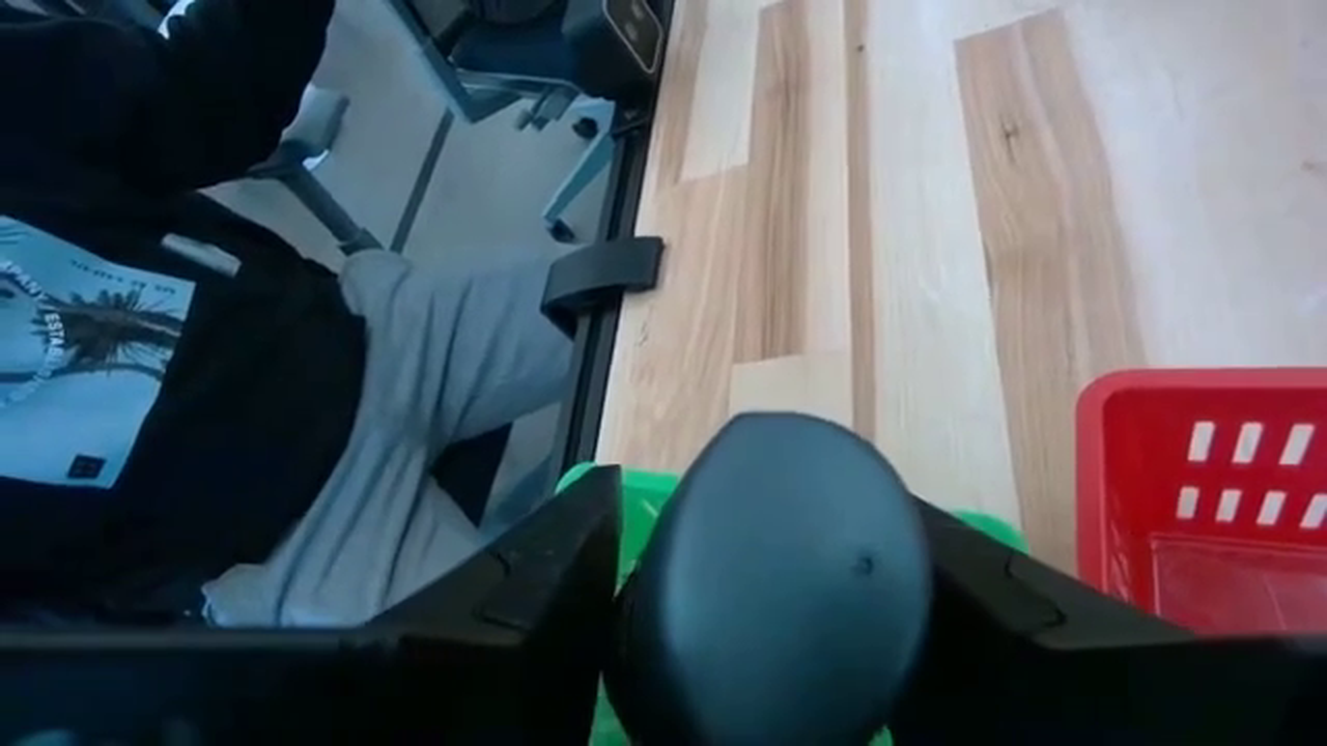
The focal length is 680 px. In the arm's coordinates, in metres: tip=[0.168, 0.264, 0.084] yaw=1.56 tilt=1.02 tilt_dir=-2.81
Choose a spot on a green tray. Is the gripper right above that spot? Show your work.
Green tray: pixel (647, 485)
Where the gripper would land: (881, 616)
Gap right in the picture ≈ -0.039 m
Gap up in the picture ≈ 0.024 m
Picture right, in the arm's axes = (cos(yaw), sin(yaw)) = (cos(1.56), sin(1.56)) = (0.011, 1.000)
Picture up, in the arm's axes = (-sin(yaw), cos(yaw)) = (-1.000, 0.011)
Move = gap right * picture right + gap up * picture up = -0.039 * (0.011, 1.000) + 0.024 * (-1.000, 0.011) = (-0.024, -0.039) m
Goal = tip + move = (0.168, 0.264) + (-0.024, -0.039) = (0.144, 0.225) m
Distance to move = sqrt((-0.024)^2 + (-0.039)^2) = 0.046 m
Lined up (within 0.02 m)? 0.046 >= 0.02, so no
